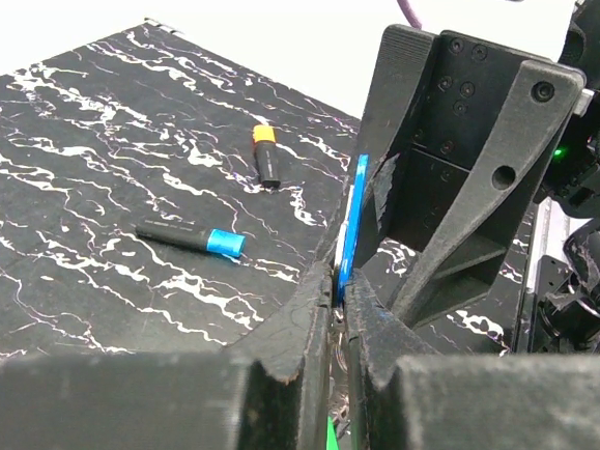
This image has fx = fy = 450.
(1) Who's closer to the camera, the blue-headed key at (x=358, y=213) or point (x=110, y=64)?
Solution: The closer one is the blue-headed key at (x=358, y=213).
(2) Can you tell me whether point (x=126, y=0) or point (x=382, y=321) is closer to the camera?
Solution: Point (x=382, y=321) is closer to the camera.
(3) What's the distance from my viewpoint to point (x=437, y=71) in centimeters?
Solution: It's about 18.0 cm away.
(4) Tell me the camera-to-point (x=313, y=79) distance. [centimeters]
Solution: Somewhere near 75.5 cm.
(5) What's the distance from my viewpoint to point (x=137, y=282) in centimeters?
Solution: It's 42.7 cm away.
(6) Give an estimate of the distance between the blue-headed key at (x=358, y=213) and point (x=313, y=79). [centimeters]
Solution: They're about 67.0 cm apart.
